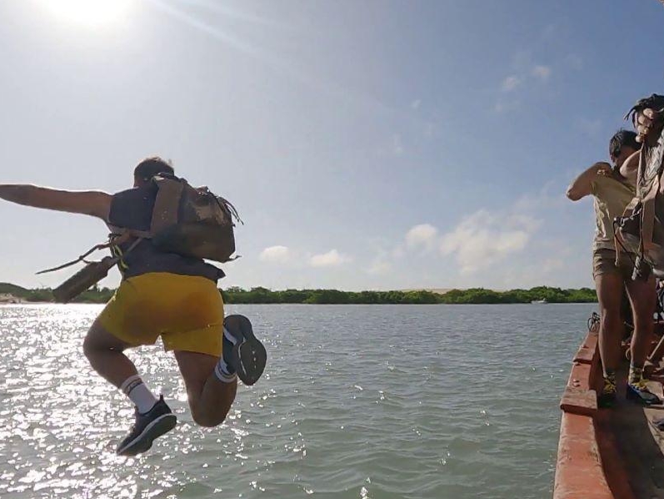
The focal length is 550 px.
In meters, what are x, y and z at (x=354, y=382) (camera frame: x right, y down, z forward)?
(0.49, 2.76, 11.43)

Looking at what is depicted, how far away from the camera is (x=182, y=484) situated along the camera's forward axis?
564 cm

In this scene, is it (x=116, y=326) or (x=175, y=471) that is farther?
(x=175, y=471)

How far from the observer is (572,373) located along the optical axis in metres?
4.39

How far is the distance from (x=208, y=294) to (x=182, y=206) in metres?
0.62

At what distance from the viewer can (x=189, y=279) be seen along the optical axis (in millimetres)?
3737

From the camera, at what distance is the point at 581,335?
2356 centimetres

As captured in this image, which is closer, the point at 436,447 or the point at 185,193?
the point at 185,193

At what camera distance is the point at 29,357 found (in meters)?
20.5

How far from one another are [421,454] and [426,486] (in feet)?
3.11

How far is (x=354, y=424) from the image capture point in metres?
7.70

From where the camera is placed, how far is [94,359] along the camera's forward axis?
3.95 metres

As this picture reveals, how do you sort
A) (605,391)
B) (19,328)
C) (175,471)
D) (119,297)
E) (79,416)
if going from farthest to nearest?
(19,328)
(79,416)
(175,471)
(605,391)
(119,297)

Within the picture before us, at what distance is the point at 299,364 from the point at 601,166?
39.0ft

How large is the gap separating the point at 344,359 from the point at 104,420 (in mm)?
8035

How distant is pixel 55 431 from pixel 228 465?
3.50 m

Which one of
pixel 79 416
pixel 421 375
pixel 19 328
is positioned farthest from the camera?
pixel 19 328

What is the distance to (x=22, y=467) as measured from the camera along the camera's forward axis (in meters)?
6.59

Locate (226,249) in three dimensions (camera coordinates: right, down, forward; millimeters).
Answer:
(-709, -4, 3826)

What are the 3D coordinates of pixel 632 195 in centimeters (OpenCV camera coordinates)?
(251, -45, 432)

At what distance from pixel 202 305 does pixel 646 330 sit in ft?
11.7

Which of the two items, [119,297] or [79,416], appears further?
[79,416]

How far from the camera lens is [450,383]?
422 inches
